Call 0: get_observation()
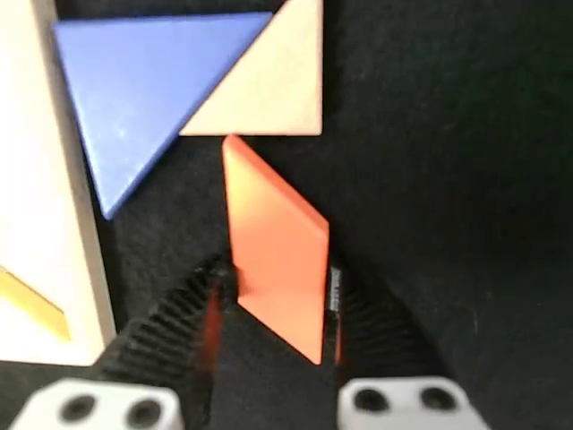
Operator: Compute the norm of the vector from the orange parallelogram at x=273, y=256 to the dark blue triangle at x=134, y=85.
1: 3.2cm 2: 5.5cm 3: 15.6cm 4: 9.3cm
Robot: 2
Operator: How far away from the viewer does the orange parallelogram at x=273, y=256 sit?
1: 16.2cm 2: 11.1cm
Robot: 2
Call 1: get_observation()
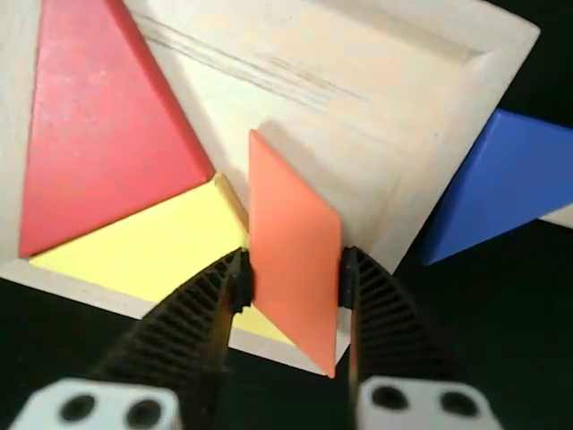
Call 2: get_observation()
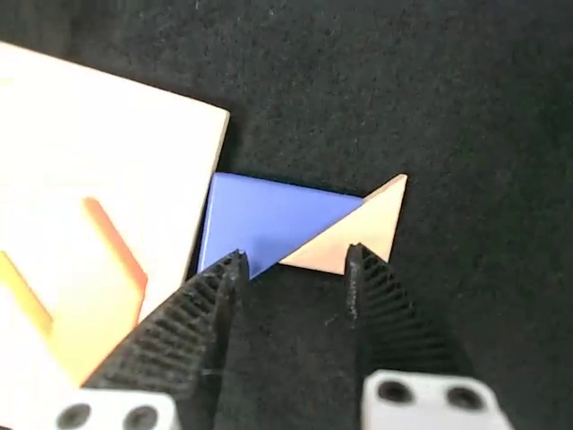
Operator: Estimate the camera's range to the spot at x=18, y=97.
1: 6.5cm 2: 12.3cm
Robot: 2
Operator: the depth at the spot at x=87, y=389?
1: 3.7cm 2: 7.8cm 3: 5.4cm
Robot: 2
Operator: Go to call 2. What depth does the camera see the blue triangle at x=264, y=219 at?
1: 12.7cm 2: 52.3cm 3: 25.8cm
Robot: 1
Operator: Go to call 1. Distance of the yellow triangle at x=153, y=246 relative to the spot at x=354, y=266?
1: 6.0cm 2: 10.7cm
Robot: 1
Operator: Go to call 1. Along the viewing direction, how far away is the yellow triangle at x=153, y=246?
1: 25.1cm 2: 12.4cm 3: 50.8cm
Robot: 2
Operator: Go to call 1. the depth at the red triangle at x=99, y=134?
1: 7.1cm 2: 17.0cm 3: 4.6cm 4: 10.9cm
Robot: 4
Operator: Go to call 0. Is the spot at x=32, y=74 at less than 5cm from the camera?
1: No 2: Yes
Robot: 1
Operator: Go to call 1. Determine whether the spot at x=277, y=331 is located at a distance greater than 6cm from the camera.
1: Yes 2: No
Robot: 1
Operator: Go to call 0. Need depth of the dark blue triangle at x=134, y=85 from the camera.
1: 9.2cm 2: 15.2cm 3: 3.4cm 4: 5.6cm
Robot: 1
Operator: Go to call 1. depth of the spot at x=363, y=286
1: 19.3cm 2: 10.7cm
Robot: 2
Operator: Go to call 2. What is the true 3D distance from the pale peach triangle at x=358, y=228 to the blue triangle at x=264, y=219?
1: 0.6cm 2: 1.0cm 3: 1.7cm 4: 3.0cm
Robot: 4
